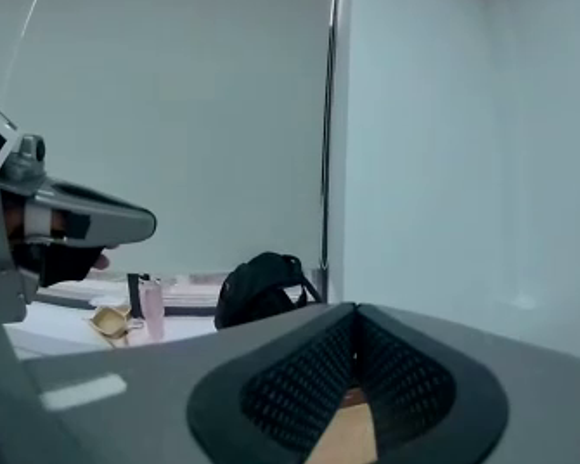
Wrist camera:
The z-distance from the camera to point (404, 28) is 94cm.
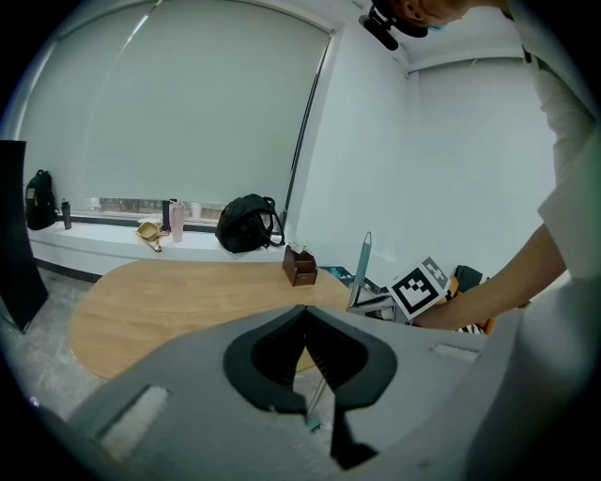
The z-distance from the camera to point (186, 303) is 33cm.
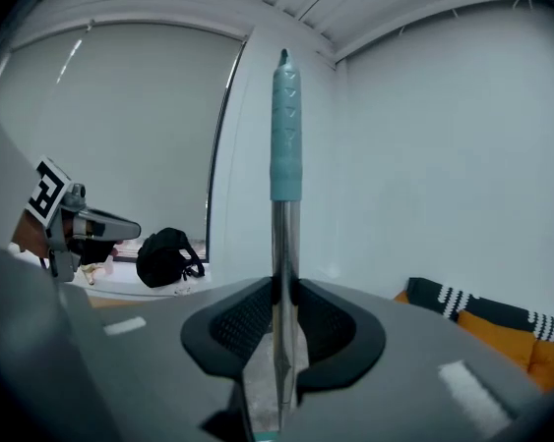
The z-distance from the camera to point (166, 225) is 101cm.
